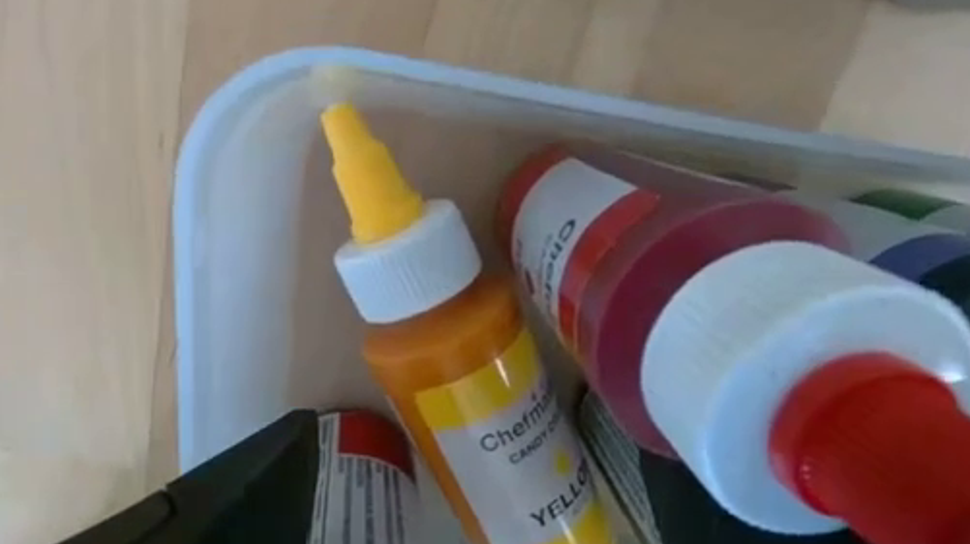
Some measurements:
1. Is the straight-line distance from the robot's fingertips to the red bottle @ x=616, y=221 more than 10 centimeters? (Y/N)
N
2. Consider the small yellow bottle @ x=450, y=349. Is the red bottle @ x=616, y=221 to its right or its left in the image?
right
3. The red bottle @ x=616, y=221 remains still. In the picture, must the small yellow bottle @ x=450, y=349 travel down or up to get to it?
up
